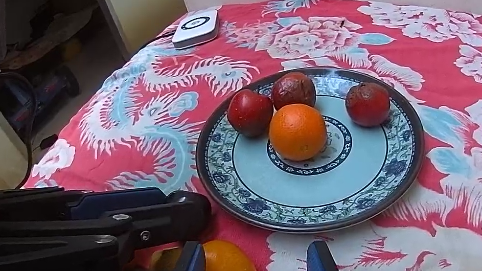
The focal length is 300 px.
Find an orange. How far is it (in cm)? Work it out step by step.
Position in the image: (296, 133)
Opposite edges: (268, 132), (326, 132)
Size in pixels = 326 - 268 = 58 px
Physical size ≈ 3.4 cm
Depth = focal length · physical size / size in pixels = 300 · 3.4 / 58 = 17.6 cm
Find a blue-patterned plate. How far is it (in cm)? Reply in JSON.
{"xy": [364, 168], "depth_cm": 17.3}
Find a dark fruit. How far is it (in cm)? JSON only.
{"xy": [367, 100], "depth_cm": 17.6}
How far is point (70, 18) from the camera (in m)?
2.32
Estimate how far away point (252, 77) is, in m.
0.28
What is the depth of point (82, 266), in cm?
7.4
